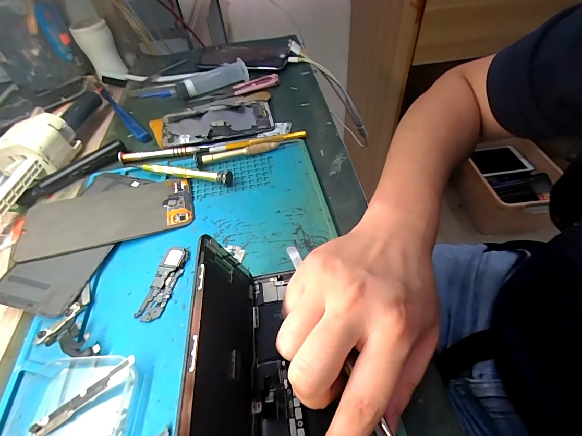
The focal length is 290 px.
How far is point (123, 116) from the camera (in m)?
0.41
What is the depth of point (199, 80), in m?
0.42
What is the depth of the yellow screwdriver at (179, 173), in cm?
31.3
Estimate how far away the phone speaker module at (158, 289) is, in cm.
24.0
